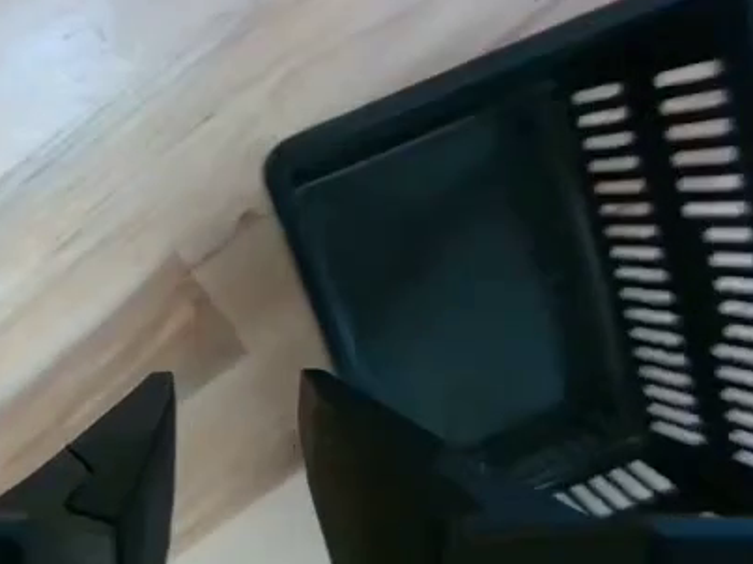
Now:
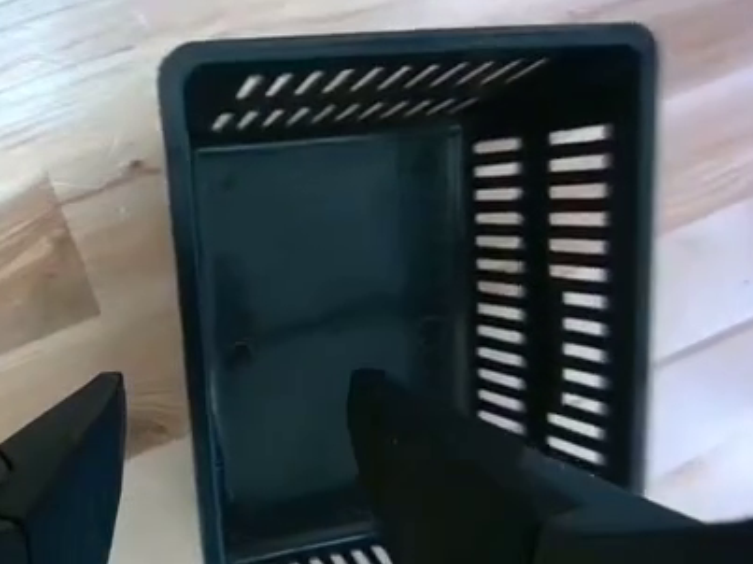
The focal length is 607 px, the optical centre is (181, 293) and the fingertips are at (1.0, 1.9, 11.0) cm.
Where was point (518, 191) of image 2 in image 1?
[630, 135]
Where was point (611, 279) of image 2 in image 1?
out of view
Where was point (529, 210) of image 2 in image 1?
[647, 153]
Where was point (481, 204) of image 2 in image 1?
[592, 151]
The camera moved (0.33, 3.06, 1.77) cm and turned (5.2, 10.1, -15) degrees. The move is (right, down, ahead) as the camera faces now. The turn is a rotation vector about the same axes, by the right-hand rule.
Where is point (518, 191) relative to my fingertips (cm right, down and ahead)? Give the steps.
Match in image 1: (630, 135)
Lens distortion: small
Without the rotation = (630, 135) rotated by (-5.2, -10.1, 15) degrees = (495, 299)
Shift in y = 299 - 191 = 108 px
Pixels from centre = 299 - 293 = 6 px
Depth = (focal length · move down - pixels from centre · move ahead) / shift = (607 · 3.06 - 6 · 1.77) / 108 = (1857.42 - 10.62) / 108 = 1846.8 / 108 = 17.1 cm
Right of the camera = (x - centre x) · depth / focal length = (518 - 181) · 17.1 / 607 = 9.5 cm
Down from the camera = (y - centre y) · depth / focal length = (191 - 293) · 17.1 / 607 = -2.9 cm
Offset = (right, down, depth) - fingertips = (9.5, -2.9, 17.1) - (1.0, 1.9, 11.0) = (8.5, -4.8, 6.1) cm
Would closing now pinch that exact spot? no
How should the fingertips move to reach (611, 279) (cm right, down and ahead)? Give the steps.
Match in image 1: out of view, so can't triangulate
Estimated depth ≈ 14.9 cm
Right of the camera ≈ 10.7 cm
Down from the camera ≈ -0.4 cm
Offset = (right, down, depth) - fingertips = (10.7, -0.4, 14.9) - (1.0, 1.9, 11.0) = (9.7, -2.3, 3.9) cm
Would closing now pinch that exact spot? no
